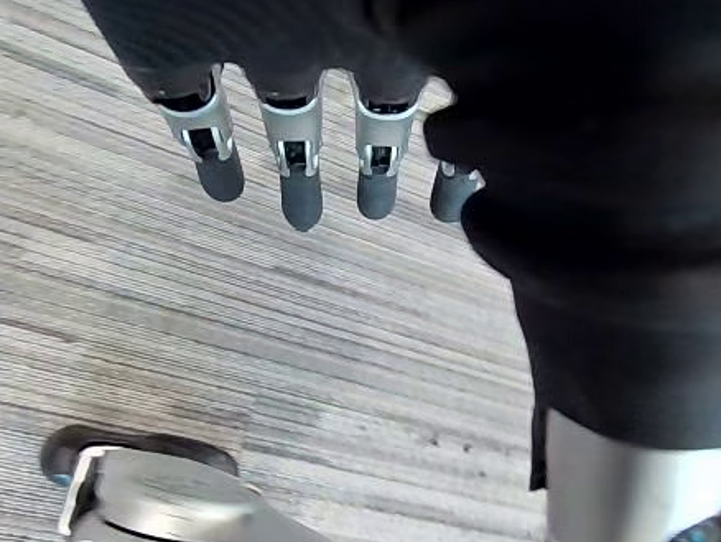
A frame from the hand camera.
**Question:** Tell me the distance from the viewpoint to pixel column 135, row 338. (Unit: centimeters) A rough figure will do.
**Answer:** 51

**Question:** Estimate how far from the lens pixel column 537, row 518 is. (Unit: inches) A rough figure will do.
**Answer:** 24

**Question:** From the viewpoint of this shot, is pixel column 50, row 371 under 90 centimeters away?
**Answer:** yes

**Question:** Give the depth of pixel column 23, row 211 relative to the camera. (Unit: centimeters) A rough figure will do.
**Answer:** 50

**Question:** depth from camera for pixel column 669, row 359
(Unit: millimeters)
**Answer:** 62

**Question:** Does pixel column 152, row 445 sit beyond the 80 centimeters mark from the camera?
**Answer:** no

